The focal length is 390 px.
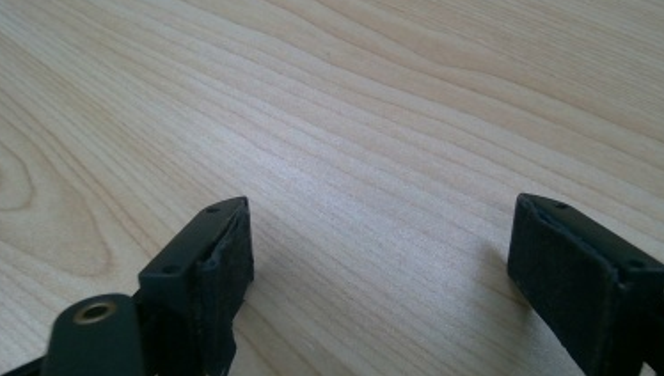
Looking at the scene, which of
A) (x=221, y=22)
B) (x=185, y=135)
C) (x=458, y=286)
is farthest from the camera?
(x=221, y=22)

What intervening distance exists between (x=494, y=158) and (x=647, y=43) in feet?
0.286

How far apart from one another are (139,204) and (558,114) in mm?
141

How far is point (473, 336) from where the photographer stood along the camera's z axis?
3.86 inches

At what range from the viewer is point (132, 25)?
0.161 m

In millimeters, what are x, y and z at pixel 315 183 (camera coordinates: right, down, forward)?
(-5, -1, 122)

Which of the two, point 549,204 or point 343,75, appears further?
point 343,75

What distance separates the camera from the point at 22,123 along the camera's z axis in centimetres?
13.8

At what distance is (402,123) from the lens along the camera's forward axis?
0.429 feet

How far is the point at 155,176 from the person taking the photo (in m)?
0.125

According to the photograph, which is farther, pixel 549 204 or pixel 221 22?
pixel 221 22

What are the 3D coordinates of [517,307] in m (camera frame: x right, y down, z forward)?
(0.050, 0.032, 0.101)

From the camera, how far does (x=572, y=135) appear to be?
0.126 m

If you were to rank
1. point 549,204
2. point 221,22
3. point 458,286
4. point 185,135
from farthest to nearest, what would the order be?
1. point 221,22
2. point 185,135
3. point 458,286
4. point 549,204

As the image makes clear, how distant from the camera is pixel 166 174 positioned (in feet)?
0.411

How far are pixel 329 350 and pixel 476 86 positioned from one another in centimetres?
10.3

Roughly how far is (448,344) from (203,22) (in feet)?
0.493

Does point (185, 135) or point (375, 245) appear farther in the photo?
point (185, 135)

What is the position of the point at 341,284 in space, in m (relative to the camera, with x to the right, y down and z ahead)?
(0.003, 0.027, 0.106)

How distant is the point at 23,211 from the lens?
0.120m

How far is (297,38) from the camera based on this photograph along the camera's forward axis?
15.4cm

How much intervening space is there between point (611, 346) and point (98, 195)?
135 mm

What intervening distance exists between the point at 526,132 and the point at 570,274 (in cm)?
7.3
